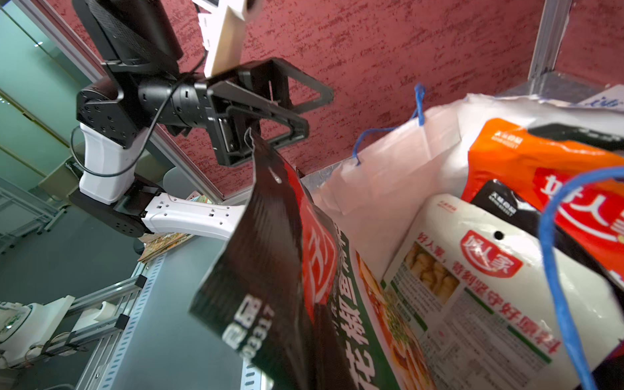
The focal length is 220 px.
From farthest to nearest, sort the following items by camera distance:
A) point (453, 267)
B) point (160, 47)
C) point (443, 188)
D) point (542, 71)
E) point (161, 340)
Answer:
point (542, 71)
point (161, 340)
point (443, 188)
point (453, 267)
point (160, 47)

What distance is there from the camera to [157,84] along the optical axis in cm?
23.9

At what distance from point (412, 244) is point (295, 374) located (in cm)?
25.6

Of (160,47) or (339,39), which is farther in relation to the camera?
(339,39)

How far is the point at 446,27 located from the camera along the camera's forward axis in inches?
20.55

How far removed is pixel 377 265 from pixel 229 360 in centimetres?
34.2

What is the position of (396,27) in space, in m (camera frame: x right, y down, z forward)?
(0.195, -0.362, 0.512)

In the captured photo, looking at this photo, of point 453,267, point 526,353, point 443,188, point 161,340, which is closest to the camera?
point 526,353

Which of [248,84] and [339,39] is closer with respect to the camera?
[248,84]

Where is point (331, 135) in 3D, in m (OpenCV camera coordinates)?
(0.059, -0.168, 0.676)

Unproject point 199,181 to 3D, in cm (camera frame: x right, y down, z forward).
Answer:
(-35.9, -4.1, 71.4)

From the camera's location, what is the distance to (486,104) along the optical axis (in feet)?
0.690

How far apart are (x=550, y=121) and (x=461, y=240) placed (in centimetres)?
12.3

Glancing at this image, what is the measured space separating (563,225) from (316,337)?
0.241 meters

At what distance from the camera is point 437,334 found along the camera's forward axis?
0.806ft

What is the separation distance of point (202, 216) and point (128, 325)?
1.447ft

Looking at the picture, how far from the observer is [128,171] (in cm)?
33.4

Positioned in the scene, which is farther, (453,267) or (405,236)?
(405,236)

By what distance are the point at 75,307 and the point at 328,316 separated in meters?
1.008

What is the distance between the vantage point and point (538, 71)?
0.591 meters

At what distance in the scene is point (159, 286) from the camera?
2.089 ft

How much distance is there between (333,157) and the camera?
72.7 centimetres

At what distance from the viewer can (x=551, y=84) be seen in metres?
0.528
